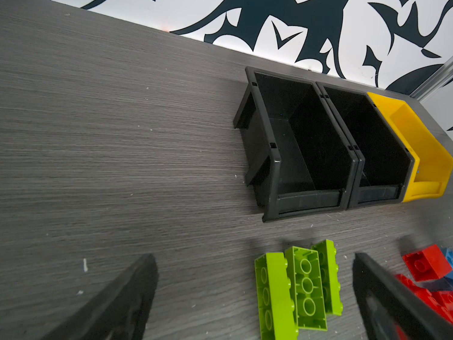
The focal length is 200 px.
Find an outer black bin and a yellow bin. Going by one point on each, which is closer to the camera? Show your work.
Outer black bin: pixel (302, 159), depth ~ 32.7 cm
Yellow bin: pixel (433, 159), depth ~ 36.8 cm
Compare the depths: 32.7 < 36.8
Closer to the camera: outer black bin
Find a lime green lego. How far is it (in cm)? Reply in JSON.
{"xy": [324, 247], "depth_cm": 22.3}
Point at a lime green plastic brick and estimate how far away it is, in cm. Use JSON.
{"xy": [276, 305], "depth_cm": 17.1}
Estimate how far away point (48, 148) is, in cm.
20.4
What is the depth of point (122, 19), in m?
0.368
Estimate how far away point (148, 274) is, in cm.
9.0
